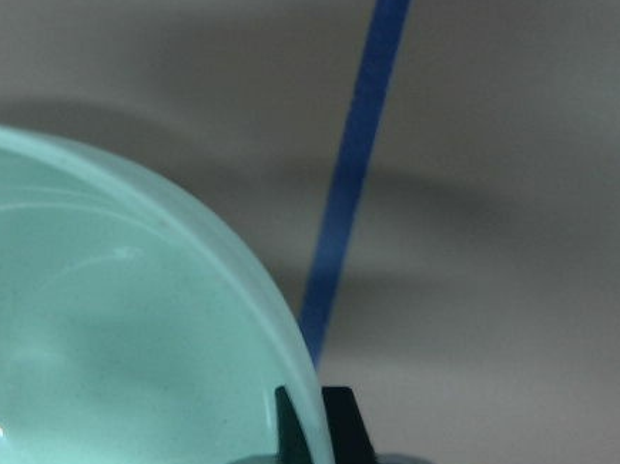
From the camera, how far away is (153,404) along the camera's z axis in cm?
18.7

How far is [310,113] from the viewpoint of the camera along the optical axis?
0.655 ft

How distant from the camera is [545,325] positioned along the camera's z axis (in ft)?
0.72

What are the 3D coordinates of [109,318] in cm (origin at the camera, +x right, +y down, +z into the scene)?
(-5.6, 2.4, 18.3)

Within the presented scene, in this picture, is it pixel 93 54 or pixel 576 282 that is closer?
pixel 93 54

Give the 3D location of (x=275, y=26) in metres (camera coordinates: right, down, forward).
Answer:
(-0.010, -0.061, 0.193)

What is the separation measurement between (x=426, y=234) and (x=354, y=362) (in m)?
0.05

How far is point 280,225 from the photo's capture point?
0.680ft

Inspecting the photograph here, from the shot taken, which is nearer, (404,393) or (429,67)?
(429,67)

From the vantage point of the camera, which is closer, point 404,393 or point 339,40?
point 339,40

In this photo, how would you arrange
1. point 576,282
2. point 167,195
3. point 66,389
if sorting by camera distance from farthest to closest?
point 576,282 → point 66,389 → point 167,195

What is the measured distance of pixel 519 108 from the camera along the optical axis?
0.20 metres

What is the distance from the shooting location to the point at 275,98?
19.8 cm

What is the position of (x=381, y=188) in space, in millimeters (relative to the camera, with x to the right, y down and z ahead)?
(22, -14, 206)

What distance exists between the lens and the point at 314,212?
8.15 inches

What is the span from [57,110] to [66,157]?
54 millimetres

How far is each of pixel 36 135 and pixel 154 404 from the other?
8.2 centimetres

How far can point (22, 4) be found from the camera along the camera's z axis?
0.19 m

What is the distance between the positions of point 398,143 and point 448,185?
21 millimetres

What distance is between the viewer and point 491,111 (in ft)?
0.66

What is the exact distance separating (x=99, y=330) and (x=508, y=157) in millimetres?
132

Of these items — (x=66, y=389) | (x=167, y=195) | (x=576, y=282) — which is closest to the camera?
(x=167, y=195)

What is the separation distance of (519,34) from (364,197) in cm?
6.6
